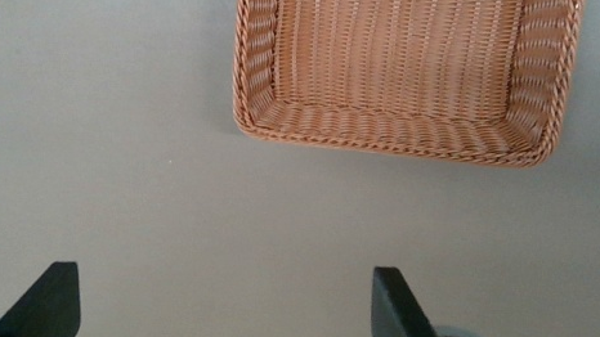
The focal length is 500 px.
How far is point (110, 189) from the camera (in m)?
0.673
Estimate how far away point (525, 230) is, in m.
0.599
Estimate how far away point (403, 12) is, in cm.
56.9
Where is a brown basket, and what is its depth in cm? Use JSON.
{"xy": [395, 35], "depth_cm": 57.5}
